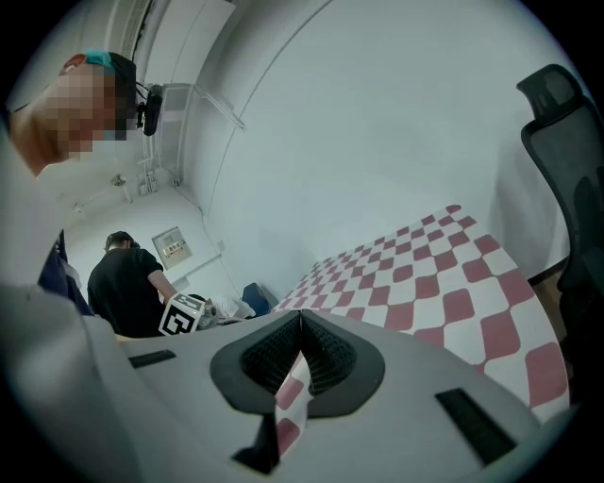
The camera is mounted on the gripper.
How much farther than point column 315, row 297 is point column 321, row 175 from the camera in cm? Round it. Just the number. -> 17
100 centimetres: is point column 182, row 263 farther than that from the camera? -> yes
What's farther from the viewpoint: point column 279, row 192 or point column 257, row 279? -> point column 257, row 279
